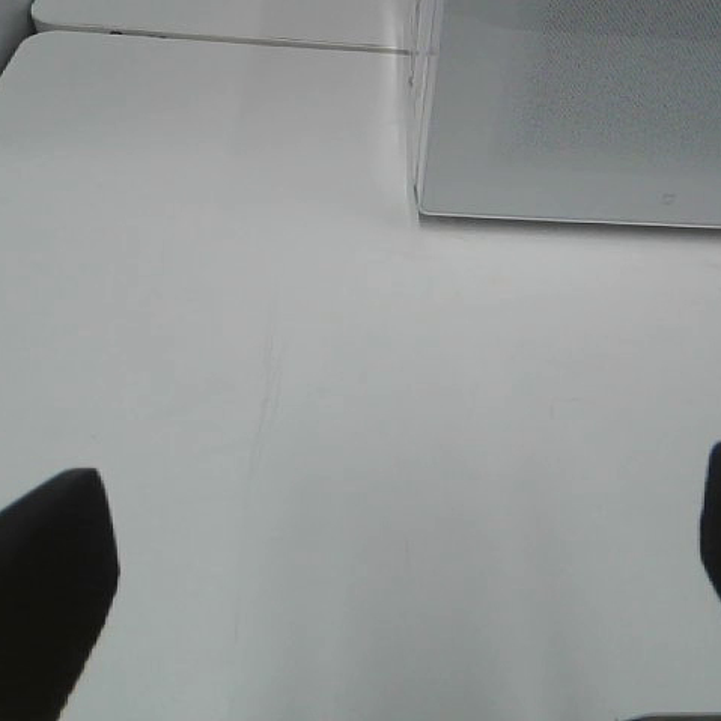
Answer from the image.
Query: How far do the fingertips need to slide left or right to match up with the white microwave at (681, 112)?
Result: 17.4 cm right or so.
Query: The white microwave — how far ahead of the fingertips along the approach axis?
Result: 38.2 cm ahead.
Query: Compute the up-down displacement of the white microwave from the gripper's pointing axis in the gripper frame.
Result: Estimate: 3.2 cm up.
